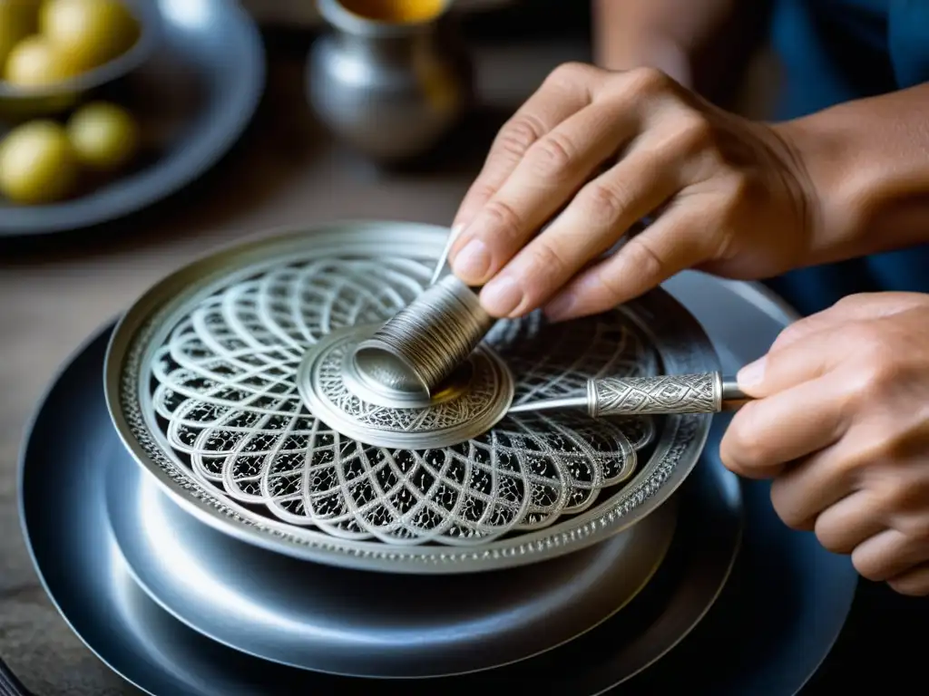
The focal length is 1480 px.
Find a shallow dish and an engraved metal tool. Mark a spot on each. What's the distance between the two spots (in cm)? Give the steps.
Shallow dish: pixel (360, 491), depth ≈ 49.3 cm
Engraved metal tool: pixel (650, 396), depth ≈ 51.2 cm
Difference in the image plane ≈ 10.3 cm
Depth difference = 51.2 - 49.3 = 1.9 cm
Total distance = sqrt(difference in the image plane^2 + depth difference^2) = sqrt(10.3^2 + 1.9^2) = 10.5 cm
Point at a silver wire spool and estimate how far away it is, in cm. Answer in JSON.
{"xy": [425, 339], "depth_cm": 52.1}
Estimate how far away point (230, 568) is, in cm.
50.9
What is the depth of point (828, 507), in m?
0.52
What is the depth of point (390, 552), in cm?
46.6
